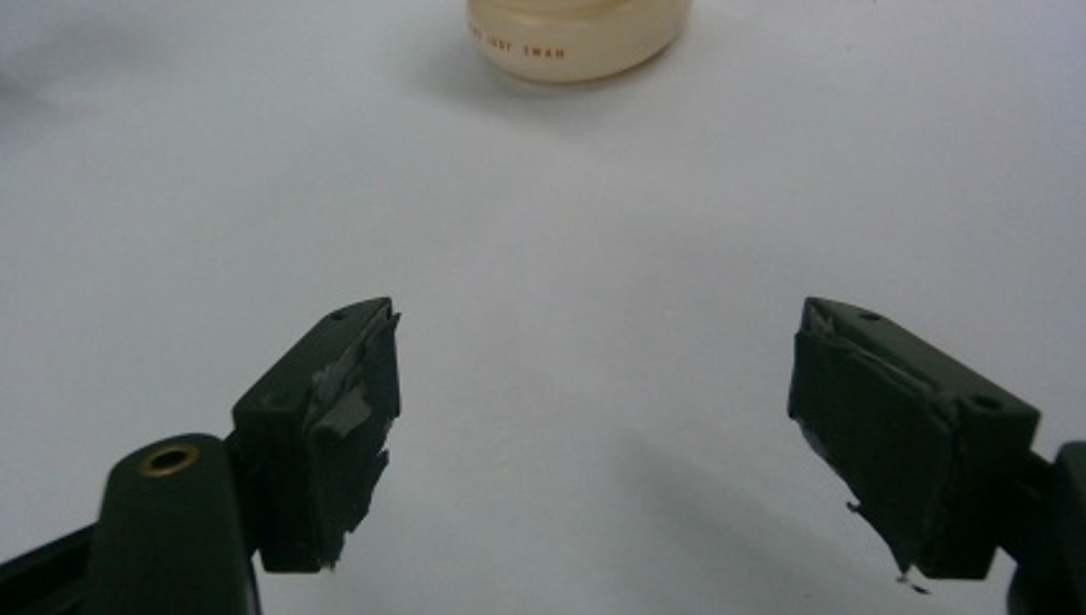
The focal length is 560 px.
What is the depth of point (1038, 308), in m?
0.153
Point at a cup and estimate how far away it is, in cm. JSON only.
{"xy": [580, 37], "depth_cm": 22.1}
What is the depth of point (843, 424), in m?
0.084
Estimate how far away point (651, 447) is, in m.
0.148
